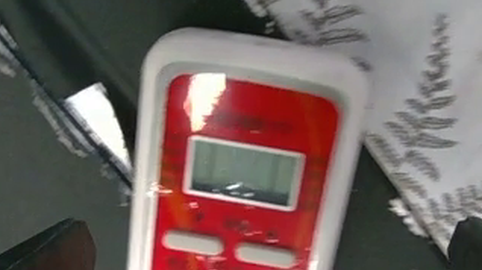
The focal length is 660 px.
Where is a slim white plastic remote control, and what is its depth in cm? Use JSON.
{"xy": [252, 100], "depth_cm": 15.4}
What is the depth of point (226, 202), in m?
0.17
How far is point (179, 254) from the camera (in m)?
0.17
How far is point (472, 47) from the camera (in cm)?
16.0
